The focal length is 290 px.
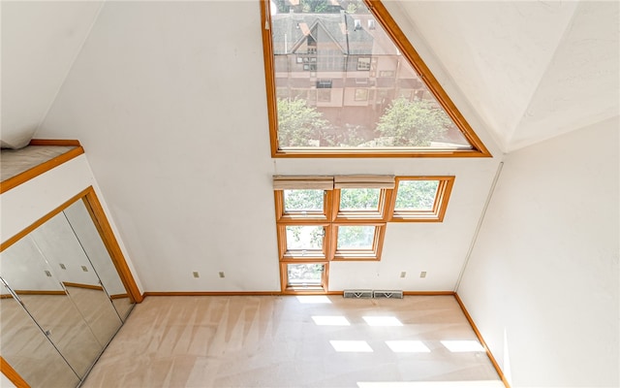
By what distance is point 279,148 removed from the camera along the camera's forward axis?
3.04 meters

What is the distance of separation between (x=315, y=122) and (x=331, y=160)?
0.44 meters

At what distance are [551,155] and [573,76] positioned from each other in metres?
1.04

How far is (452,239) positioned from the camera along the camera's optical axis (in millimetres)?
3631

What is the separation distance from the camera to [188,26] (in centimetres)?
231

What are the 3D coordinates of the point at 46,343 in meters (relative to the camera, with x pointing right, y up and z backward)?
(-2.46, -1.39, -2.66)

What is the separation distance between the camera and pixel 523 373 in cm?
273

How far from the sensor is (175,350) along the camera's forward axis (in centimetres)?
339

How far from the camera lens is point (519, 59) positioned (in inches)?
66.1

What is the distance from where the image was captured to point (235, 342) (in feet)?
11.4

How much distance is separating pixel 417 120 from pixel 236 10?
6.30ft

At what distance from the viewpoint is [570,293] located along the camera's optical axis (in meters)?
2.22

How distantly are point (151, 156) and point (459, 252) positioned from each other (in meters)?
3.88

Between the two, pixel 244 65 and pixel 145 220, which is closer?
pixel 244 65

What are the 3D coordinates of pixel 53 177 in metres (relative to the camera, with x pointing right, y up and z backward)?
(-2.38, 0.15, -2.65)

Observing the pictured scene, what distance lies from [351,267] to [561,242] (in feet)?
7.35

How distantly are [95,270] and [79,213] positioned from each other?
26.7 inches

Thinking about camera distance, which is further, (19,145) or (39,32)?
(19,145)

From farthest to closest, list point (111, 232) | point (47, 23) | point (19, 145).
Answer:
1. point (111, 232)
2. point (19, 145)
3. point (47, 23)

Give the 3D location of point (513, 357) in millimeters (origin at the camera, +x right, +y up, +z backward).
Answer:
(2041, -1633, -2859)

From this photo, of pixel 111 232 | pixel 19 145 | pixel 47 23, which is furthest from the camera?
pixel 111 232

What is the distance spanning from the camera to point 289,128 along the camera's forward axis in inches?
115

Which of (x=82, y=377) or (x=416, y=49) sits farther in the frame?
(x=82, y=377)
